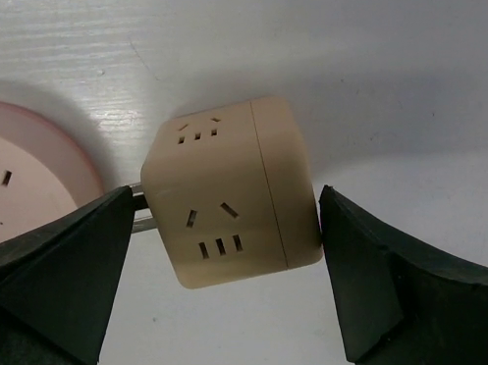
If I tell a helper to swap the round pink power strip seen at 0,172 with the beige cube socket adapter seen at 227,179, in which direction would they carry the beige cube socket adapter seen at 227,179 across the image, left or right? left
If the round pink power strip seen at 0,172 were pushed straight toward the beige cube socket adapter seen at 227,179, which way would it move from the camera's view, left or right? right
